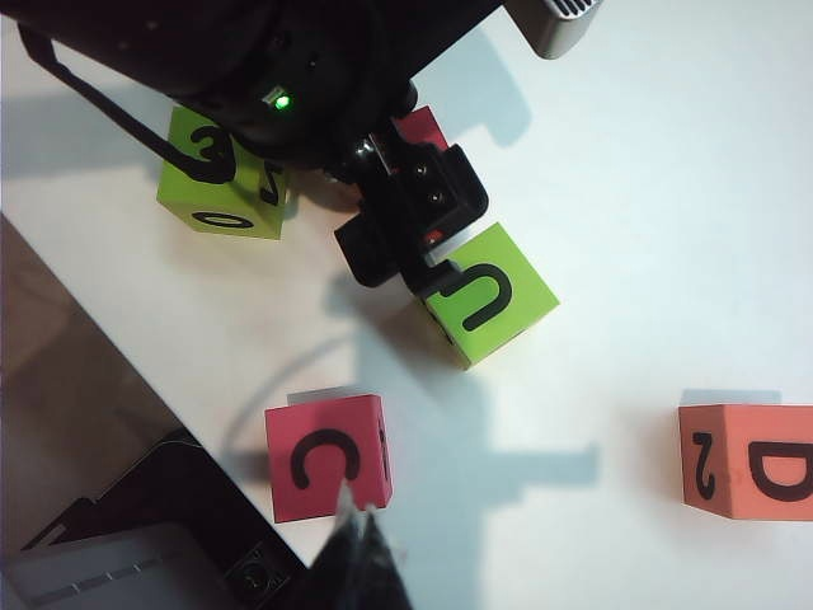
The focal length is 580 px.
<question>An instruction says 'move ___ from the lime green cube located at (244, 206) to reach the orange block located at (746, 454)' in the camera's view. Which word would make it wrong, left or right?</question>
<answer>Left.</answer>
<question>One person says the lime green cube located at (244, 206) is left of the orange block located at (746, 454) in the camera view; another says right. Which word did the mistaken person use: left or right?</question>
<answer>Right.</answer>
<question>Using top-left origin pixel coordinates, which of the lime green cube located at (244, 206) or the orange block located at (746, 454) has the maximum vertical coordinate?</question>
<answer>The orange block.</answer>
